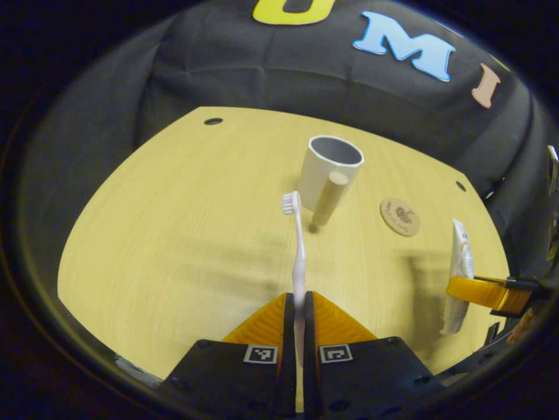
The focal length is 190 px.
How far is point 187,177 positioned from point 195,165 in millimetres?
40

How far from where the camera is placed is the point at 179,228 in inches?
9.63

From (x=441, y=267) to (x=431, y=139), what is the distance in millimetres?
565

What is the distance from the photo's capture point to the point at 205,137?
1.376 ft

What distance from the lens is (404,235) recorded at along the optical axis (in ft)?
0.879

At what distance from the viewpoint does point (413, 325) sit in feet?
0.529

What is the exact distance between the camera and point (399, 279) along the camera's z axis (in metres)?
0.213

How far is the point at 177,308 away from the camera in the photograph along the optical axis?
0.170 metres

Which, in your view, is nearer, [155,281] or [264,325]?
[264,325]

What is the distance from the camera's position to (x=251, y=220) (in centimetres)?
26.7

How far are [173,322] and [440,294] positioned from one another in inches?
15.63

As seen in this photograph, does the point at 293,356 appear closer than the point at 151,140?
Yes

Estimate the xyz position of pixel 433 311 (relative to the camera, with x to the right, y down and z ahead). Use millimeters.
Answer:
(237, 179, 171)

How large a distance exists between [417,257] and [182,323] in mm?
361

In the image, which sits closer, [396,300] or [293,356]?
[293,356]

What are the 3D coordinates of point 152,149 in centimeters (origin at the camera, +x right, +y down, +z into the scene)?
(-33.5, -18.1, 38.1)

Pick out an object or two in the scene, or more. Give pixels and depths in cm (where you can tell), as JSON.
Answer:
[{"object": "toothpaste", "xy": [460, 256]}, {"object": "cup", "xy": [328, 166], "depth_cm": 22.3}, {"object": "toothbrush", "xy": [300, 274], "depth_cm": 13.4}, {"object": "coaster", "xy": [399, 217], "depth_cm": 29.3}, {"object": "wooden desktop", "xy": [177, 233], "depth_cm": 23.9}]

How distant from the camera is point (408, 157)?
47.4 centimetres
